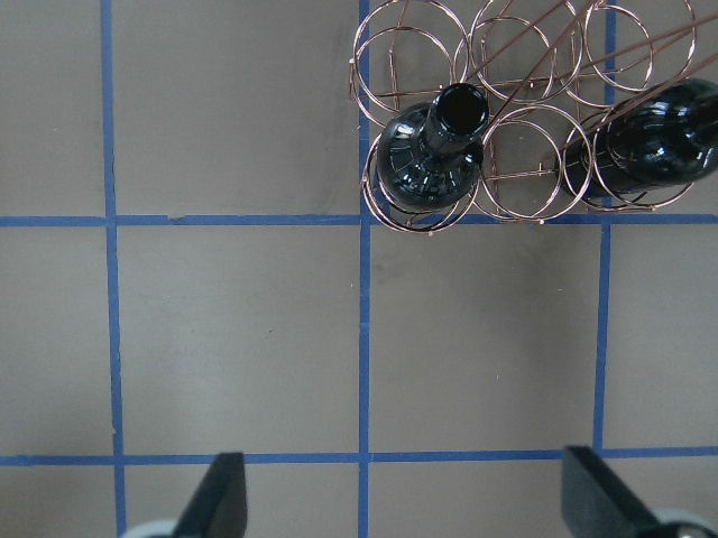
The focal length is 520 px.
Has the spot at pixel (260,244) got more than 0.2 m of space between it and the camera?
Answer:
Yes.
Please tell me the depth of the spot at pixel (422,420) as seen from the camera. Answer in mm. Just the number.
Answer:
523
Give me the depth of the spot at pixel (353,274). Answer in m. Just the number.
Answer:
0.509
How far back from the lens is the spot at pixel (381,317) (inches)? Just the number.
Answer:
20.2
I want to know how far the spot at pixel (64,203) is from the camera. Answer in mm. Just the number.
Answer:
495
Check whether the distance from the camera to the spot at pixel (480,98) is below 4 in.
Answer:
No.
